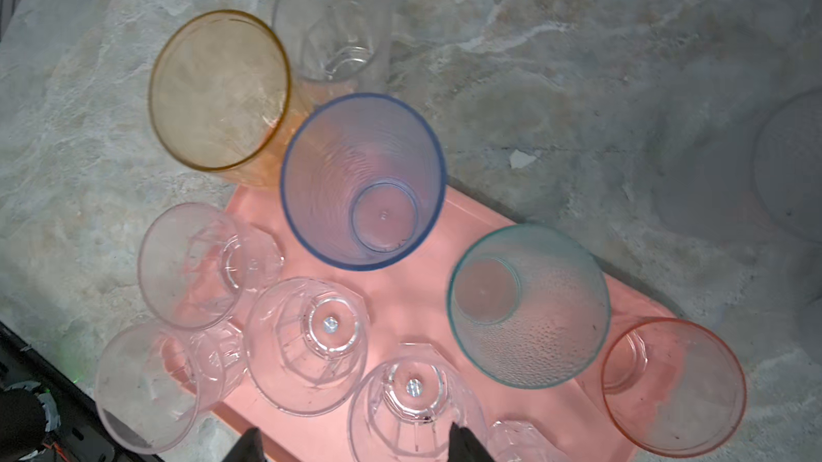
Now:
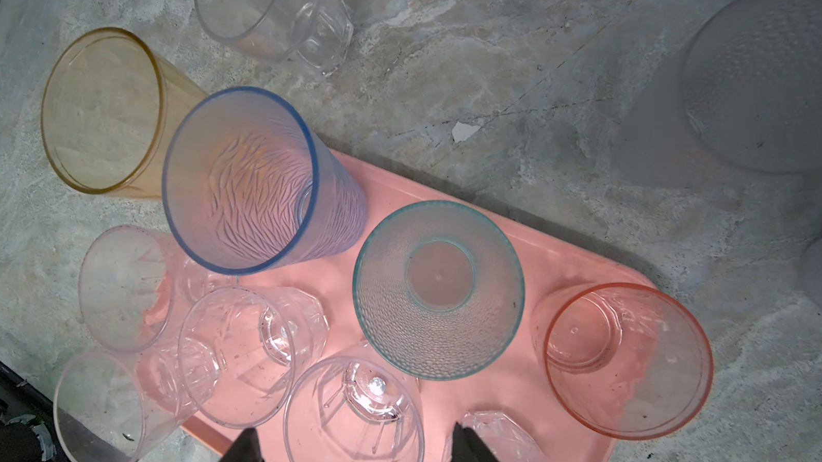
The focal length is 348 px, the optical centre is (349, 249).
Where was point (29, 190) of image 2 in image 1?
[57, 147]
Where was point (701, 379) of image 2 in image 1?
[733, 409]
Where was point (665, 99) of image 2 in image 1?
[703, 159]
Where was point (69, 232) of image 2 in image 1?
[99, 197]
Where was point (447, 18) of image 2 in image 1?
[516, 52]
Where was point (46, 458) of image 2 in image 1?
[49, 428]
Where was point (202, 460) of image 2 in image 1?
[221, 445]
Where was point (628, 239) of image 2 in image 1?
[658, 279]
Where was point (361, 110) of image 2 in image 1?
hidden
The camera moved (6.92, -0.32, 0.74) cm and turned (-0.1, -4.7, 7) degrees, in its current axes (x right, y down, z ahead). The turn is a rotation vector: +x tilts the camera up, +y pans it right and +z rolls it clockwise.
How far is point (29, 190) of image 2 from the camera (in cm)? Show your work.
Same point in image 1: (57, 147)
Lens distortion: small
With the camera's turn undone = (57, 147) rotated by (0.1, 4.7, -7) degrees = (93, 185)
Shift in x = 93 − 29 = 64 px
Pixels from centre = 93 − 349 = -256 px
Depth = (focal length × move right − pixels from centre × move ahead) ÷ shift = (348 × 6.92 − (-256) × 0.74) ÷ 64 = (2408.16 − (-189.44)) ÷ 64 = 2597.6 ÷ 64 = 40.6 cm
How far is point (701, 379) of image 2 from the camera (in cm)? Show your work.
Same point in image 1: (733, 409)
Lens distortion: small, but non-square pixels can throw off triangulation
Estimated depth ≈ 16.9 cm
